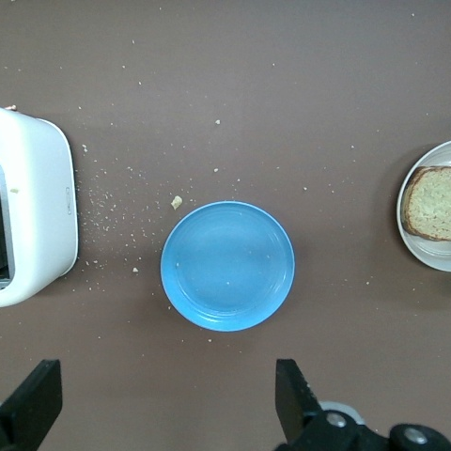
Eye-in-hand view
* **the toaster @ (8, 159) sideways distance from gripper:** Left by 18 centimeters.
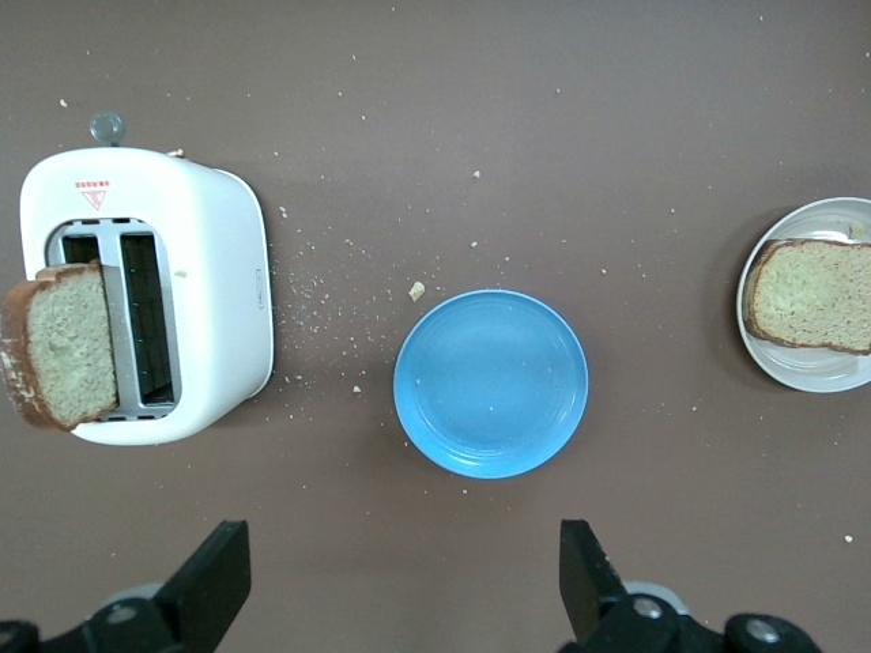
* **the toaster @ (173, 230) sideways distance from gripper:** Left by 18 centimeters.
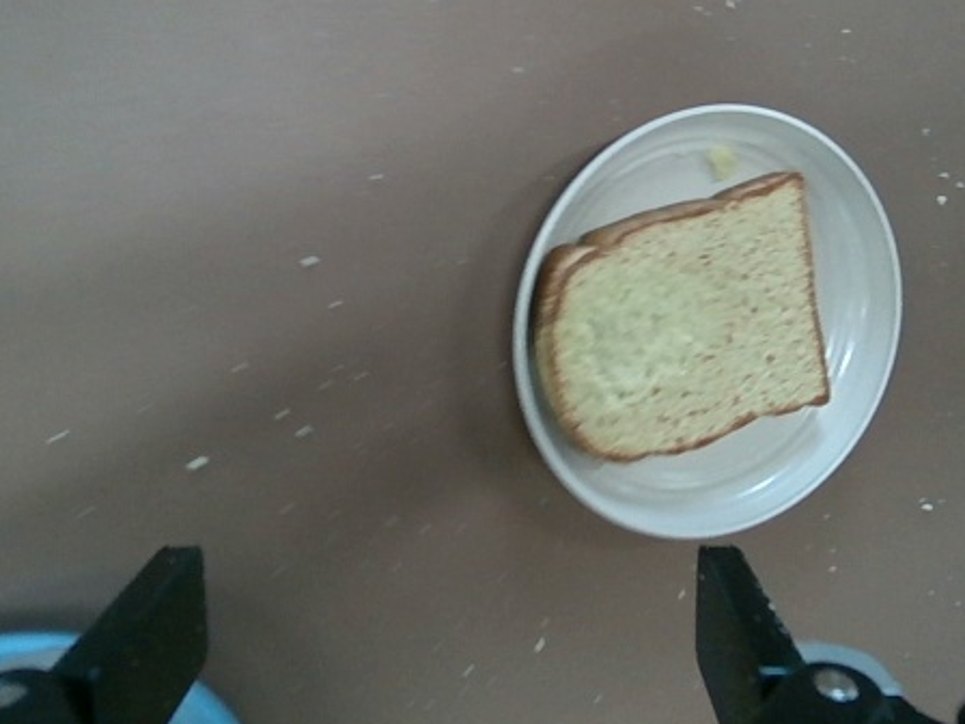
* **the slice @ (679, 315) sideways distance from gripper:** Right by 9 centimeters.
